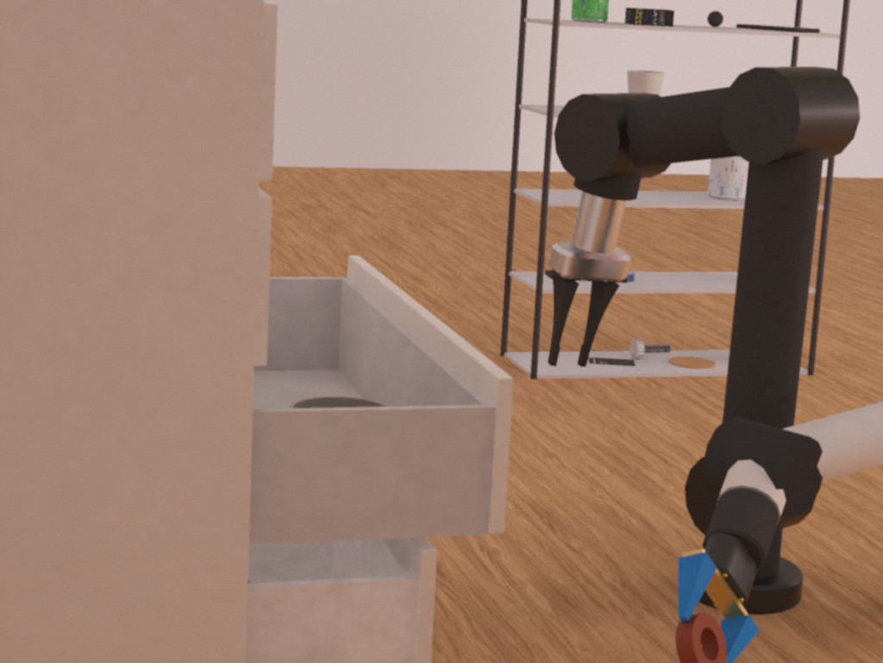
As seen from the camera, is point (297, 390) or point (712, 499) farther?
point (712, 499)

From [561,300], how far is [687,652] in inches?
25.05

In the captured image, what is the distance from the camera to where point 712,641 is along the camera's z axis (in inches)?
65.33

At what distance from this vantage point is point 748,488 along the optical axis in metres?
1.772

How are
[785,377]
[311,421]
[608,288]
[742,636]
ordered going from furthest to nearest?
[608,288] > [785,377] > [742,636] > [311,421]

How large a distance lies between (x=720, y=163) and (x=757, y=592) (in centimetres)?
134.2

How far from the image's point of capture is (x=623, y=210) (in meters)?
2.125

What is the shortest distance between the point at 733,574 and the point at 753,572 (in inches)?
1.61

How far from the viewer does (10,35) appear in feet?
3.756

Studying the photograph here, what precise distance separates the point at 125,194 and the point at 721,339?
2.438 metres

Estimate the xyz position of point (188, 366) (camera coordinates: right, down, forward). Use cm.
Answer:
(-18.2, 2.5, 122.5)

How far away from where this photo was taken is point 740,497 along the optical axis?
1.759 meters

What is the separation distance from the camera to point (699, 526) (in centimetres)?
199.9

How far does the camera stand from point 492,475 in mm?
1319

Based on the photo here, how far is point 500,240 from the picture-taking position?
4.640 metres

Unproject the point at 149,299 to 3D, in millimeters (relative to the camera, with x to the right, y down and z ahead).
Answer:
(-206, -22, 1207)

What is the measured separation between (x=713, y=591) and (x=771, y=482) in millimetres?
148

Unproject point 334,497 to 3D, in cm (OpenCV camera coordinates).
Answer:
(-8.1, 12.5, 129.1)

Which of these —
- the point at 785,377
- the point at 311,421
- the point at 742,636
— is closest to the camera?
the point at 311,421

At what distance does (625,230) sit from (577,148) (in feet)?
9.436

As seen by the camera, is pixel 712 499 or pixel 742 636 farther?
pixel 712 499

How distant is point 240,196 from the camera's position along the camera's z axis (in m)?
1.208

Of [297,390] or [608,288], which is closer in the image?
[297,390]
